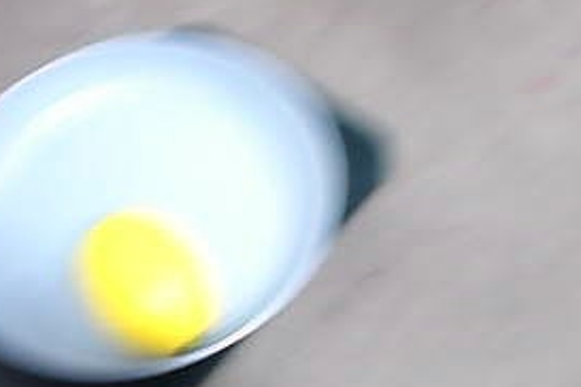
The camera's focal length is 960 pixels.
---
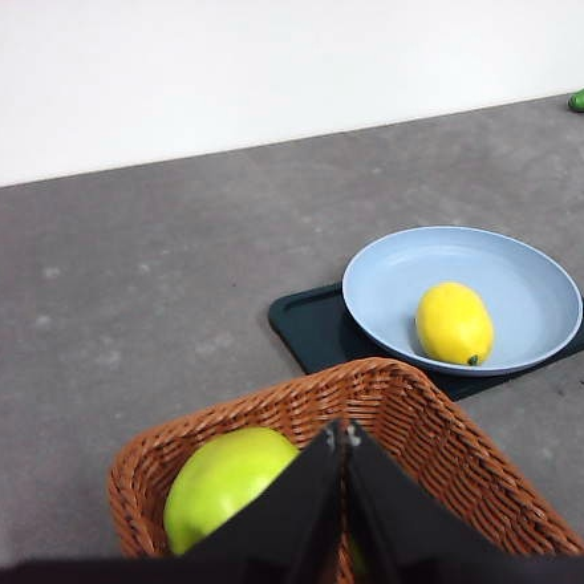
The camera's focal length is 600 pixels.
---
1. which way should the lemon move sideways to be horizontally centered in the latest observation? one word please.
Left.
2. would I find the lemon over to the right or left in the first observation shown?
Left.
